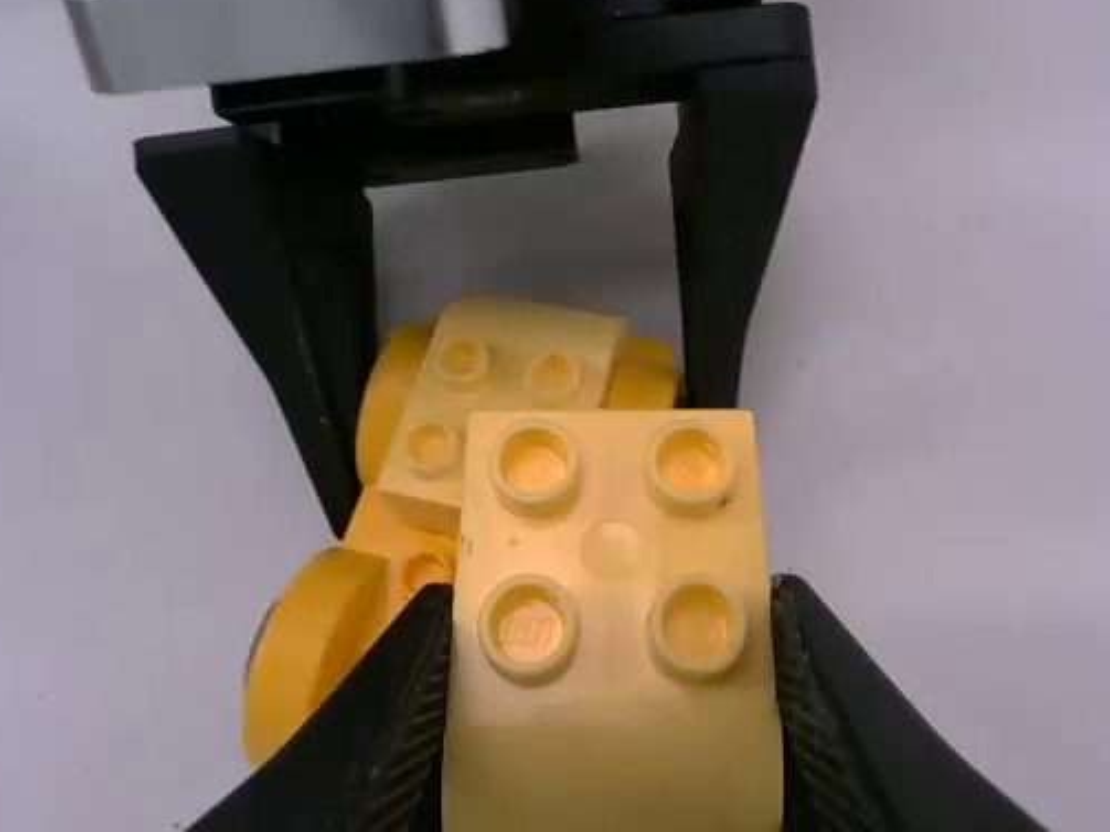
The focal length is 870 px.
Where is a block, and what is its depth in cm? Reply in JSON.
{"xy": [614, 654], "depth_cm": 8.5}
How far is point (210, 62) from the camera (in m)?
0.088
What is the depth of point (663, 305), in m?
0.201
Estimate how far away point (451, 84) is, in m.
0.139
